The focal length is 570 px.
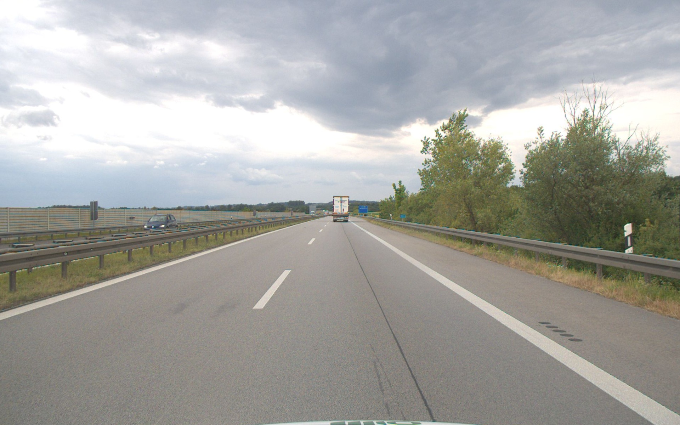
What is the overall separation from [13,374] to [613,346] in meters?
6.27

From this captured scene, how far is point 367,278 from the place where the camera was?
13280mm

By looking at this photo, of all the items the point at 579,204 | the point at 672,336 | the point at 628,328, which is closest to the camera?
the point at 672,336

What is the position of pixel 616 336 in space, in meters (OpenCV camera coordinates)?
(3.33, 1.50, 7.03)

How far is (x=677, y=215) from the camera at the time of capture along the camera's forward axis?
21.9 meters

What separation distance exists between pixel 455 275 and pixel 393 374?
8.85 metres

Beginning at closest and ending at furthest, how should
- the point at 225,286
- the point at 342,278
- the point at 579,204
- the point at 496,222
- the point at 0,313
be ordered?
the point at 0,313 < the point at 225,286 < the point at 342,278 < the point at 579,204 < the point at 496,222

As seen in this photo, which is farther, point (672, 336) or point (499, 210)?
point (499, 210)

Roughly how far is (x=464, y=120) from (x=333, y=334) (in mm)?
43593

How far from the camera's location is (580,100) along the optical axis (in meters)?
22.9

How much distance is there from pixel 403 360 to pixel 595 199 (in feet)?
59.1

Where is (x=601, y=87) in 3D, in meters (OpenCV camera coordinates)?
(9.36, -4.23, 20.92)

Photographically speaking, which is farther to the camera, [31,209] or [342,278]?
[31,209]

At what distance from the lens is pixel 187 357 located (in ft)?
19.4

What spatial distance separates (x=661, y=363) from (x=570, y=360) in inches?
35.0

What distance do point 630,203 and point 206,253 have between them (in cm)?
1508

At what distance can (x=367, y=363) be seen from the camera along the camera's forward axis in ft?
18.9

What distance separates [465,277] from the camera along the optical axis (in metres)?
13.4

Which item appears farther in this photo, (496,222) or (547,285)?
(496,222)

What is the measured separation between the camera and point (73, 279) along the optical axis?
11.9 metres

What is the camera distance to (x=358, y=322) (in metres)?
7.79

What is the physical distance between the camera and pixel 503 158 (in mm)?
37673

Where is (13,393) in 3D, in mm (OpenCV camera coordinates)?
(-2780, 1473, 4788)
